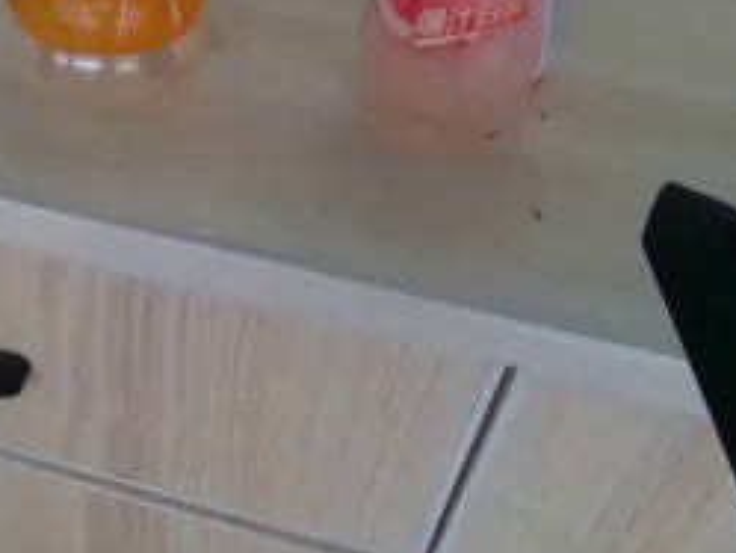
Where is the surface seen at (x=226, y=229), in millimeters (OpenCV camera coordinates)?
(-47, -15, 308)

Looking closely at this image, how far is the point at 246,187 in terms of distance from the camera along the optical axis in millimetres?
322

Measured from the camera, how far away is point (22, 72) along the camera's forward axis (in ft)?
1.125

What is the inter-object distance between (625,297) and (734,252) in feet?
0.671

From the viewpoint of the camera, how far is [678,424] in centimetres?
31.7

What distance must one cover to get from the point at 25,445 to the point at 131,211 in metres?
0.147

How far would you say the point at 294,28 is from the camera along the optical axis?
0.385 meters

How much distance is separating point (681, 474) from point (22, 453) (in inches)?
10.20

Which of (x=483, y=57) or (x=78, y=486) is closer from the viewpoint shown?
(x=483, y=57)

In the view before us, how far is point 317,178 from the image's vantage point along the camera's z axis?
0.330 meters

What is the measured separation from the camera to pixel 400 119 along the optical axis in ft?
1.113

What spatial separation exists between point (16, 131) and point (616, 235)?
0.207m

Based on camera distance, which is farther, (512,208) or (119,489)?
(119,489)

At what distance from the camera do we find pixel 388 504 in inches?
14.82

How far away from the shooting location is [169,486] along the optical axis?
39.4cm

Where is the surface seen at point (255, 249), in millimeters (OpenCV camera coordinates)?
(-37, -8, 304)

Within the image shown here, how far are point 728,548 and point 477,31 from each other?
0.655 feet

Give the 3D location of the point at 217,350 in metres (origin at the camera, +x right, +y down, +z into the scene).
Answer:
(-0.053, 0.026, 0.325)

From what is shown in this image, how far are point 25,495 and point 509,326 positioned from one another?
24.8 cm

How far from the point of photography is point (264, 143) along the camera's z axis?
13.29 inches
